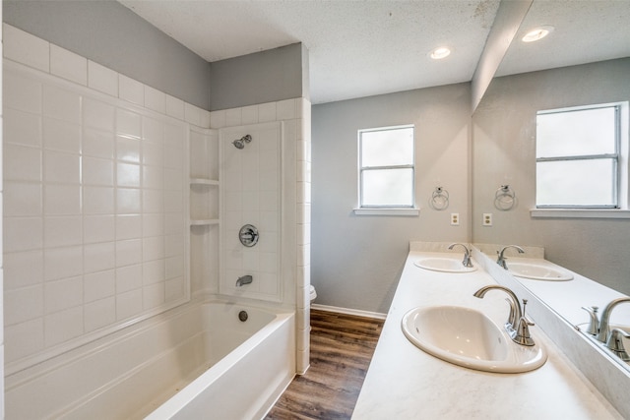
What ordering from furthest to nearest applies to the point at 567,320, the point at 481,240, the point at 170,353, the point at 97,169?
the point at 481,240 → the point at 170,353 → the point at 97,169 → the point at 567,320

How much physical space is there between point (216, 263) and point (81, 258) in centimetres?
90

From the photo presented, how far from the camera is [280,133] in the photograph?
6.31ft

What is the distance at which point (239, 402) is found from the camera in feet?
4.48

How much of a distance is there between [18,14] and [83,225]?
0.96m

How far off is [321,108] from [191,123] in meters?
1.50

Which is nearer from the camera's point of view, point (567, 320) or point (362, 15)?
point (567, 320)

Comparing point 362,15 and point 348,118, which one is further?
point 348,118

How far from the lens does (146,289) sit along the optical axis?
5.52ft

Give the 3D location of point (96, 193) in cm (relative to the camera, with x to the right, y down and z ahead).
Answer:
(-117, -9, 143)

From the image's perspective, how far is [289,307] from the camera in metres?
1.92

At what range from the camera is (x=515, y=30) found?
4.28 ft

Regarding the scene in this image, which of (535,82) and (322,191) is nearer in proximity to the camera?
(535,82)

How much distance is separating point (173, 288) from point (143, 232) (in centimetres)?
47

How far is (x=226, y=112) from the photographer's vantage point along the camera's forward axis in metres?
2.11

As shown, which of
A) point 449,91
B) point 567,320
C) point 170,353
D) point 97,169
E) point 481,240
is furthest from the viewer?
point 449,91

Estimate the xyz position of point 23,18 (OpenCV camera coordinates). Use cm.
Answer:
(-129, -85, 117)

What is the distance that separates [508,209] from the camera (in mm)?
1588

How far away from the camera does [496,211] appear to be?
179 cm

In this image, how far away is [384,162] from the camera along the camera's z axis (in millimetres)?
2850

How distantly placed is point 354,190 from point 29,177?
7.93ft

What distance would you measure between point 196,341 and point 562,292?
2.14 m

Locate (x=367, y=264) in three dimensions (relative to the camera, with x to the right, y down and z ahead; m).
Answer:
(0.56, 0.58, 2.83)
